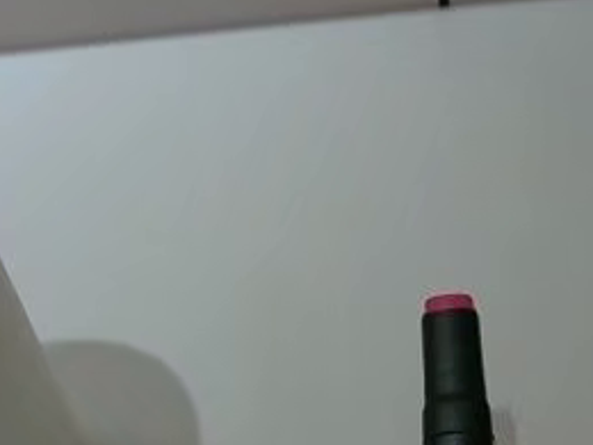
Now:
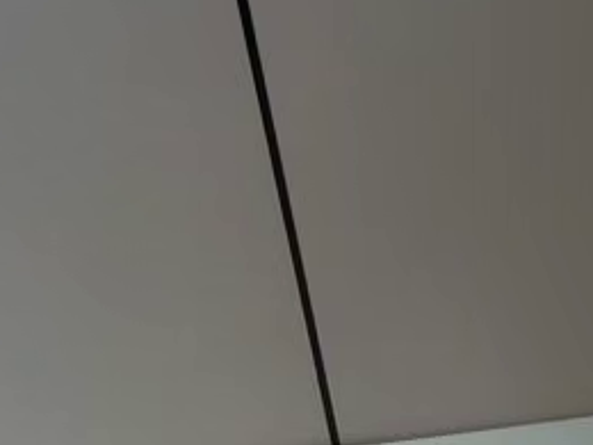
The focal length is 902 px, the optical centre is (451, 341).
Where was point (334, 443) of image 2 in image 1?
[443, 1]
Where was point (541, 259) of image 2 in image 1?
out of view
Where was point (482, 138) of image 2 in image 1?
out of view
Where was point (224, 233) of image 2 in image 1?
out of view
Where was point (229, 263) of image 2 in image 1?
out of view
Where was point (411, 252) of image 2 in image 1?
out of view
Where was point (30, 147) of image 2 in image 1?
out of view
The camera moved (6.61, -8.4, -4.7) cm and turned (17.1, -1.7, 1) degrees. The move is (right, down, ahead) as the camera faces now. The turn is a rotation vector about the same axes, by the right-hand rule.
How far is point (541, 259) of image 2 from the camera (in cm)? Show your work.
Match in image 1: out of view, so can't triangulate
Estimated depth ≈ 42.2 cm
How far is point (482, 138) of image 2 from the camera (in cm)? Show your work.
Match in image 1: out of view, so can't triangulate
Estimated depth ≈ 38.5 cm
